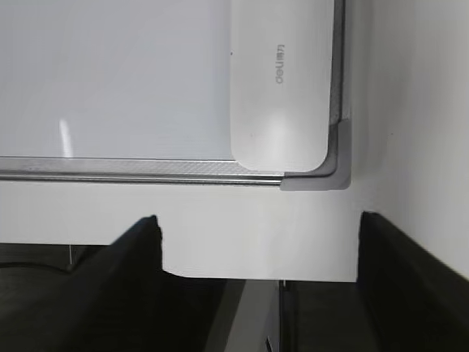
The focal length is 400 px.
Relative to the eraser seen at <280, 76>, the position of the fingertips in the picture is lower.
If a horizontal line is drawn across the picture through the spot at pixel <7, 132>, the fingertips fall below it.
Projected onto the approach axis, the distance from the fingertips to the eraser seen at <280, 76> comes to 15 cm.
